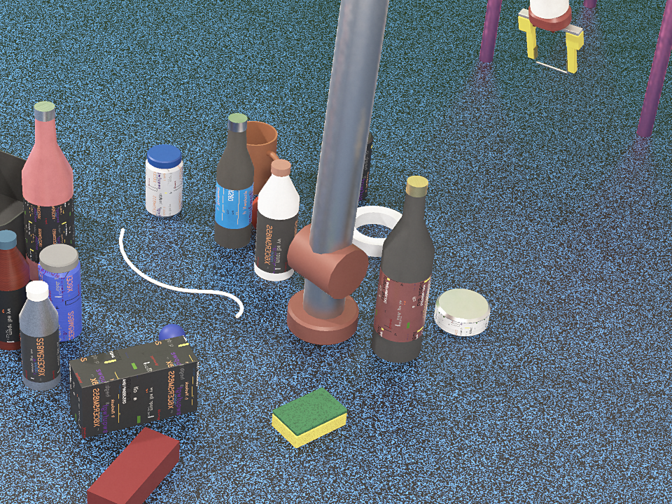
What is the depth value of the point at (x=48, y=325)?

2.06 m

What is the depth value of the sponge near (x=309, y=417)?

2.08 m

What is the depth value of the jar near (x=63, y=286)?

2.15 m

What is the depth value of the point at (x=597, y=148)?

2.78 m

What is the depth value of the point at (x=624, y=298)?

2.41 m

What is the depth value of the point at (x=188, y=453)?

2.04 m

